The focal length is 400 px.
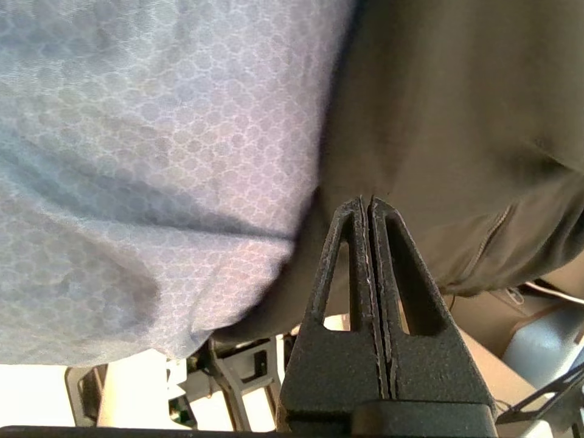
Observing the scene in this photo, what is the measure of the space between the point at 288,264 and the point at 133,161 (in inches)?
4.13

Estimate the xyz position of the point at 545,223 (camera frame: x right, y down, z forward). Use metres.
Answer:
(0.281, 0.005, 0.411)

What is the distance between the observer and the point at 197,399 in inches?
34.55

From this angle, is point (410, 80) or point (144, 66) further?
point (410, 80)

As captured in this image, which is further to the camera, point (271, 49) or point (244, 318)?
point (244, 318)

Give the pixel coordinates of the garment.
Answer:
(457, 121)

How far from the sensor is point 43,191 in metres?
0.150

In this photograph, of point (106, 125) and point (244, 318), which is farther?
point (244, 318)

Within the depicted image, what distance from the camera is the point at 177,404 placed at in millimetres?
760

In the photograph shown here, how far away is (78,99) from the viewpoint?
143 mm

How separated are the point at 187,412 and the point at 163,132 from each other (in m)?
0.756

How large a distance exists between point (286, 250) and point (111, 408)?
0.571 metres

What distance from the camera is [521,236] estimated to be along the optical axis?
400 millimetres

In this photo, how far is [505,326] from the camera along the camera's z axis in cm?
142.1

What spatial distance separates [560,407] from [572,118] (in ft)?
1.501

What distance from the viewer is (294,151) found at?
19.8 centimetres

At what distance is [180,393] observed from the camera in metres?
0.761

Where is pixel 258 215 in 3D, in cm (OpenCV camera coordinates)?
(-1.6, -0.2, 20.5)
